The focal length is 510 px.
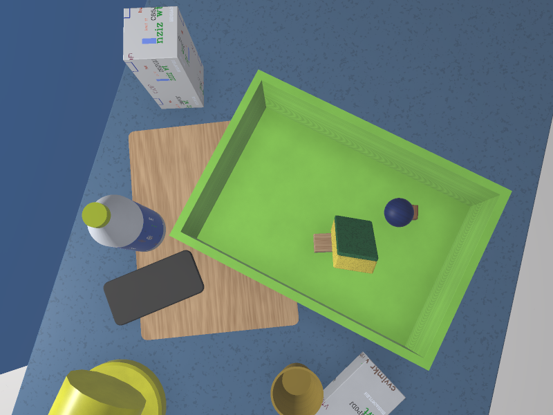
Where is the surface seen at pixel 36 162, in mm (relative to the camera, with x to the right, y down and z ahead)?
(-509, -96, 1086)

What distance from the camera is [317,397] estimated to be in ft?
2.288

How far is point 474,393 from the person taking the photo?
2.496 ft

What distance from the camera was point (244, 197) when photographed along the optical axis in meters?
0.807

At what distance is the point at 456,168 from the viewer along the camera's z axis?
68.5 centimetres

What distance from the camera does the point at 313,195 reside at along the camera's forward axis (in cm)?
80.4

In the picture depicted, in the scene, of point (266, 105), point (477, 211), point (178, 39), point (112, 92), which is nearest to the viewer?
point (178, 39)

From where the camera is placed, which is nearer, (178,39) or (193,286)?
(178,39)

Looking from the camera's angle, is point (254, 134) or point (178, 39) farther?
point (254, 134)

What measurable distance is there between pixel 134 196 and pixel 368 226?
1.218 ft

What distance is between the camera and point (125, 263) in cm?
80.4

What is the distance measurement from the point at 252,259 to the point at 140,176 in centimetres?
22.5

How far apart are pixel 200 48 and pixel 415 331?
0.564 m

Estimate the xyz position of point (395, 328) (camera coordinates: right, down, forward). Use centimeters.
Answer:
(18.0, 18.2, 77.3)

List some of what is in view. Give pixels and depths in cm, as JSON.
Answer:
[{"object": "box", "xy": [163, 56], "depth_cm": 64.5}, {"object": "cup", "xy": [296, 391], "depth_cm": 76.6}, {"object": "cube", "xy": [322, 243], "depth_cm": 76.6}, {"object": "sponge", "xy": [353, 245], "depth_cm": 70.4}]

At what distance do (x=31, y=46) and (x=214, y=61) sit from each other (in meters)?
0.383

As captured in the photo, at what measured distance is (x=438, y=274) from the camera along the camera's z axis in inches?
30.71

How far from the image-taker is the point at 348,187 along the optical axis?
80.4cm
